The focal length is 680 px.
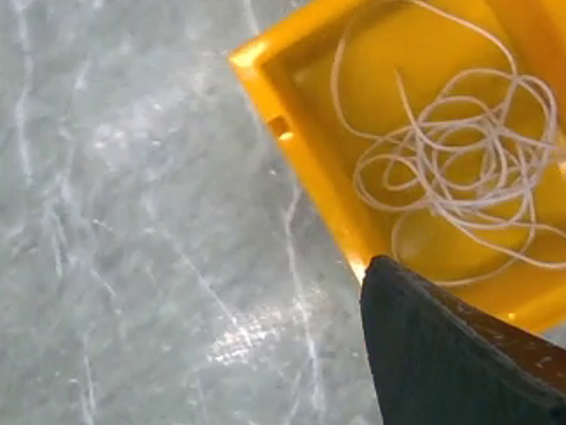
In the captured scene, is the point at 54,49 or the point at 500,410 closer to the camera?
the point at 500,410

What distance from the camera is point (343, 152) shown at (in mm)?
349

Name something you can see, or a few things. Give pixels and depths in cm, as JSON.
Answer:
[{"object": "yellow bin", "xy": [286, 96], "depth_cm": 28.1}]

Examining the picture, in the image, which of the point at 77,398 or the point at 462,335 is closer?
the point at 462,335

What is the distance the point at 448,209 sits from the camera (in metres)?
0.339

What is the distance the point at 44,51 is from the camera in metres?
0.354

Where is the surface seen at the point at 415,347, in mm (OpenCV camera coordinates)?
(21, 22, 116)

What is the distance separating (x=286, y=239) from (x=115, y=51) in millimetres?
134

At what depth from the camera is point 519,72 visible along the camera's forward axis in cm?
32.9

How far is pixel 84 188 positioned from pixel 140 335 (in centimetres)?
8.8

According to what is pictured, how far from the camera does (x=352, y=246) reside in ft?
0.917

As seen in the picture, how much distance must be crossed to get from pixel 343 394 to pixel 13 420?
0.198m

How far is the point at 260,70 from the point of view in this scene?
268 millimetres

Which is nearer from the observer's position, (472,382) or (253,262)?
(472,382)

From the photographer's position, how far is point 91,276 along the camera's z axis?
1.238 feet

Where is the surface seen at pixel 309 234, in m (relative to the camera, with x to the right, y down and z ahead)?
(0.013, 0.011, 0.361)

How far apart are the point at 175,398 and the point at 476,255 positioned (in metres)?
0.181

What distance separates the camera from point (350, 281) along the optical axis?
365 mm
